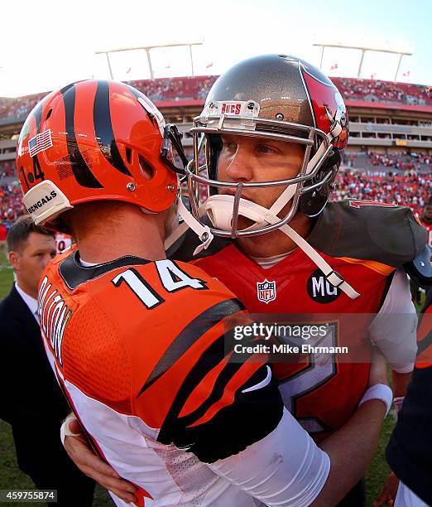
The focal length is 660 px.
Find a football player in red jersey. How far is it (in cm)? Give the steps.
Position in the image: (288, 208)
Endpoints: (238, 65), (351, 503)
Span in pixels = √((351 - 238)² + (503 - 65)²) = 452 px
Actual span ≈ 85.8 cm
Distance from the camera = focal length × actual span / span in pixels = 660 × 85.8 / 452 = 125.3 cm
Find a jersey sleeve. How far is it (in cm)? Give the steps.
Position in the image: (212, 390)
Endpoints: (208, 309), (213, 460)
Span in pixels = √((213 - 208)² + (460 - 309)²) = 151 px
Actual span ≈ 21.7 cm
Distance from the camera = focal length × actual span / span in pixels = 660 × 21.7 / 151 = 94.8 cm
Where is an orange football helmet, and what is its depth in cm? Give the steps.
Position in the image: (96, 151)
Endpoints: (16, 159), (179, 141)
Span in pixels = √((179 - 16)² + (159 - 141)²) = 164 px
Actual span ≈ 28.7 cm
Distance from the camera = focal length × actual span / span in pixels = 660 × 28.7 / 164 = 115.5 cm
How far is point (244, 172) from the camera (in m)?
1.225
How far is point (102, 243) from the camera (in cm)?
110.8
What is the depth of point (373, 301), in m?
1.247
